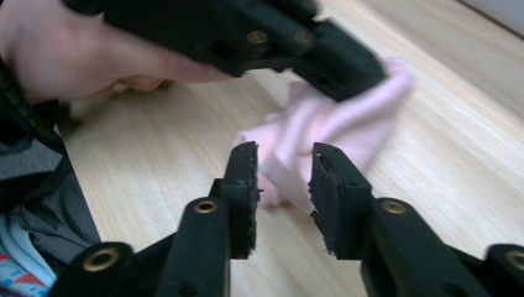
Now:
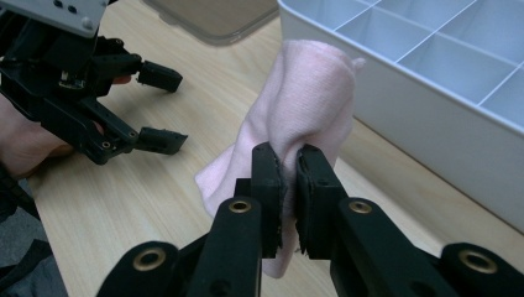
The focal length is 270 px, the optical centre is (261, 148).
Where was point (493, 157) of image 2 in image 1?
out of view
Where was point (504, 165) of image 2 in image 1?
out of view
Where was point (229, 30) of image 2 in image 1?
out of view
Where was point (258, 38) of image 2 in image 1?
out of view
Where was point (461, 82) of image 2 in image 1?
out of view
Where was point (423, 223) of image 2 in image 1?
out of view
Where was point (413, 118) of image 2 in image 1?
out of view
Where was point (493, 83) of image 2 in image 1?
out of view
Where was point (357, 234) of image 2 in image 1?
on the gripper
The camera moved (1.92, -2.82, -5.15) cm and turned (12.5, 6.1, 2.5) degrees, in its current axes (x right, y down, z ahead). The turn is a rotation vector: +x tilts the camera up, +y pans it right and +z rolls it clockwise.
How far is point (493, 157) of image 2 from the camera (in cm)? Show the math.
In image 1: out of view, so can't triangulate
Estimated depth: about 15.4 cm
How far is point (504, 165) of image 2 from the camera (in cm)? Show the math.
In image 1: out of view, so can't triangulate
Estimated depth: about 15.2 cm
